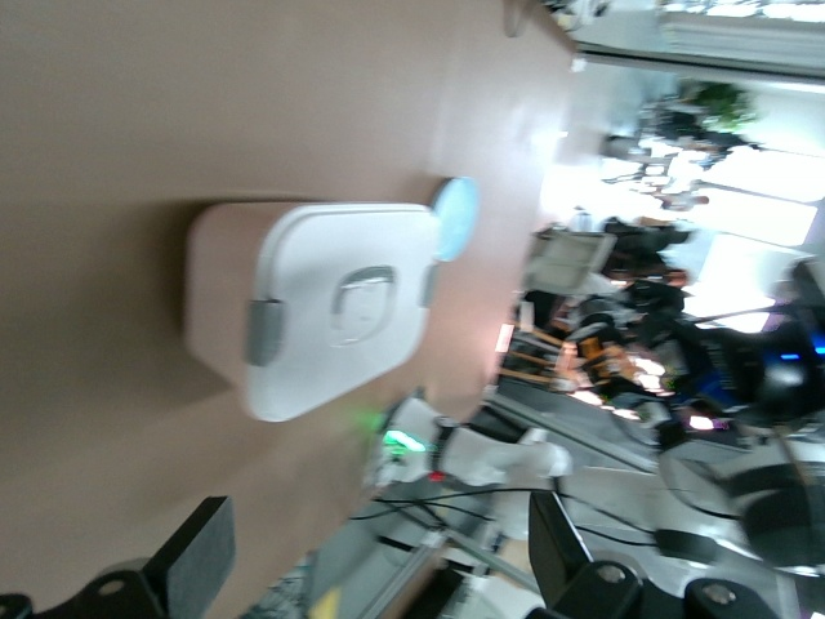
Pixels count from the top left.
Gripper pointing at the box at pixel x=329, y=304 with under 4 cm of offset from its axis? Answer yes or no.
no
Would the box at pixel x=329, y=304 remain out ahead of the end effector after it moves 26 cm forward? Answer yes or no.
yes
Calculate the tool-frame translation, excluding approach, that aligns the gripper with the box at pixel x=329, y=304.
left 8.5 cm; up 4.0 cm
